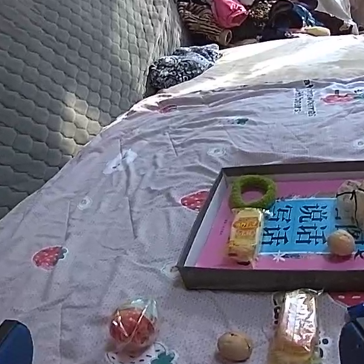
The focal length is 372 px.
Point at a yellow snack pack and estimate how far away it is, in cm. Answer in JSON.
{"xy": [245, 234], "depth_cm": 46.2}
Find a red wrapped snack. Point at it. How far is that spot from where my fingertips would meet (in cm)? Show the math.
Where the fingertips would meet: at (191, 317), depth ≈ 12.9 cm
Red wrapped snack: at (133, 327), depth ≈ 35.3 cm
Forward = object depth - fingertip depth = 35.3 - 12.9 = 22.4 cm
Right of the fingertips ≈ -5.5 cm
Down from the fingertips ≈ 7.5 cm
Straight-line distance = √(forward² + right² + down²) = √(22.4² + (-5.5)² + 7.5²) = 24.3 cm
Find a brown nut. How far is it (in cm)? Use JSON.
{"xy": [235, 346], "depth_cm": 33.3}
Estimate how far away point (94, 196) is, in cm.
69.5
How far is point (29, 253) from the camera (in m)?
0.58
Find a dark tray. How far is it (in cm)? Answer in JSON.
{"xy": [289, 277], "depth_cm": 39.4}
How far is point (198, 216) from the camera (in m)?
0.52
